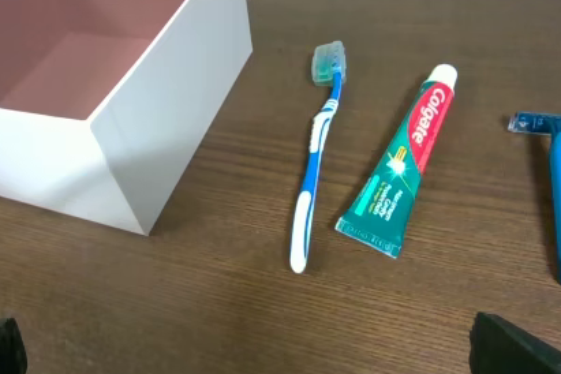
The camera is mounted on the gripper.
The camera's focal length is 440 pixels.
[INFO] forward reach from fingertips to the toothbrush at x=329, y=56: 26.4 cm
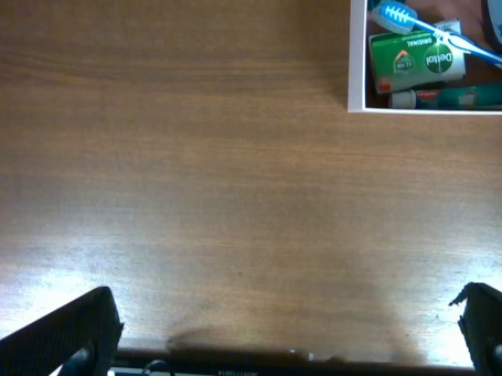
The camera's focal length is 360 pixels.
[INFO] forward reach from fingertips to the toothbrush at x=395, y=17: 27.1 cm
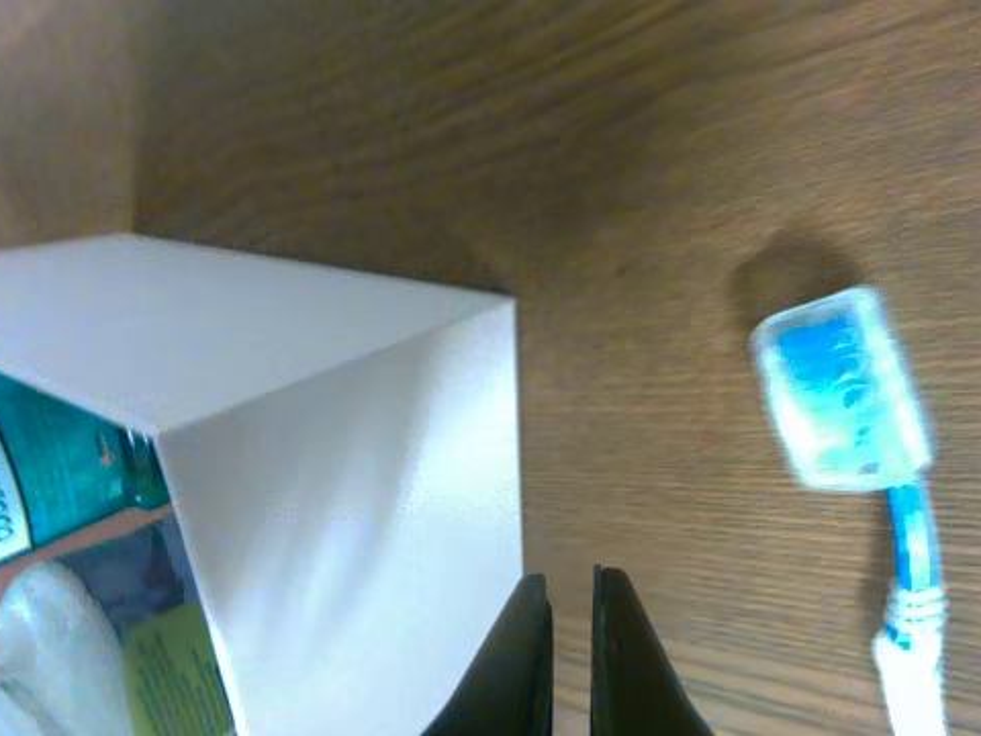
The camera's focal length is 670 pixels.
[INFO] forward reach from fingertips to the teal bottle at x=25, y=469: 10.2 cm
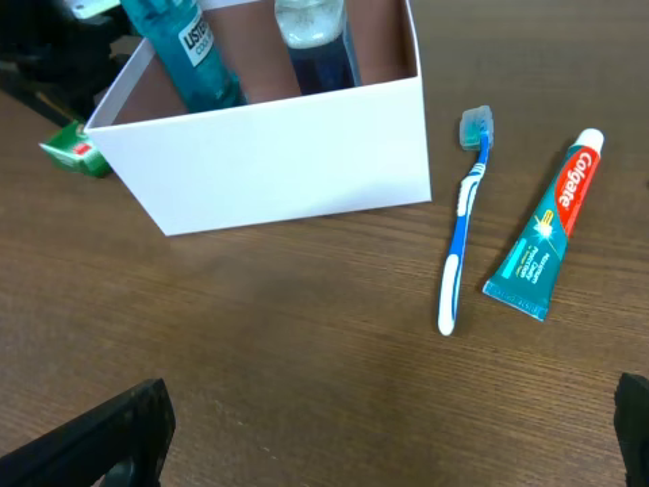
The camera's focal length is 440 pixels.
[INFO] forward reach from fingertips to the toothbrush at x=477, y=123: 26.0 cm
